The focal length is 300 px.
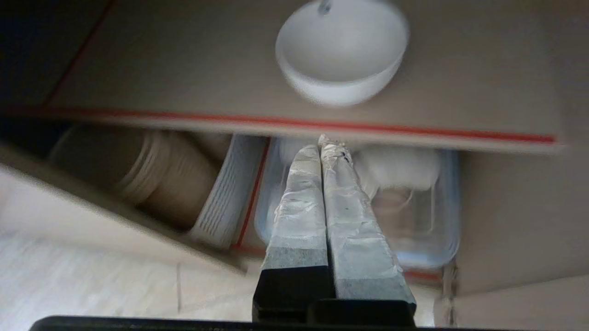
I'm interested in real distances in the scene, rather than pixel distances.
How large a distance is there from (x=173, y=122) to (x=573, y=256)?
0.395 m

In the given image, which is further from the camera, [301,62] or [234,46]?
[234,46]

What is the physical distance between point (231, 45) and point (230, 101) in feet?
0.309

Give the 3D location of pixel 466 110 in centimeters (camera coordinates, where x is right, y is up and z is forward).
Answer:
(17.1, 5.8, 29.1)

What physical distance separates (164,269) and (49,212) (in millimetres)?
498

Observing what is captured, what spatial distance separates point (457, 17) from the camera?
1.168ft

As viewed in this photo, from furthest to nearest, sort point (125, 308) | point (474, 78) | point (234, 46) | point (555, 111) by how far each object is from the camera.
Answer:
point (125, 308) > point (234, 46) > point (474, 78) > point (555, 111)

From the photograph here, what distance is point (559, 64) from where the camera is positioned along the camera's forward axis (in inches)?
10.40

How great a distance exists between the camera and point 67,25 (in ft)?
1.480

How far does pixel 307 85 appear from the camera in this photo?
10.64 inches

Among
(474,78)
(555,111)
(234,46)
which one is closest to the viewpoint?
(555,111)

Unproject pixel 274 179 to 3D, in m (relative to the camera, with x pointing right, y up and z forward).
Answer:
(-0.037, -0.021, 0.516)

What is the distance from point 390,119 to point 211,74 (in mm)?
223

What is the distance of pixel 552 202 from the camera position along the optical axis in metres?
0.253

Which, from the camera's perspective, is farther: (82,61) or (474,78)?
(82,61)

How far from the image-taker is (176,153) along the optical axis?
1.558ft

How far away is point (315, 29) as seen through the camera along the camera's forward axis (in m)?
0.316

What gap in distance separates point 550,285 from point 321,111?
0.256 meters

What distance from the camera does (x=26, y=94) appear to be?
1.299 ft

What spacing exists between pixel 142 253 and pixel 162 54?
45.1 cm

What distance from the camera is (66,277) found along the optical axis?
0.814 meters

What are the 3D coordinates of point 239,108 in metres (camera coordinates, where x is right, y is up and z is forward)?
(-0.064, 0.069, 0.338)

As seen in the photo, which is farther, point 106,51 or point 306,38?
point 106,51
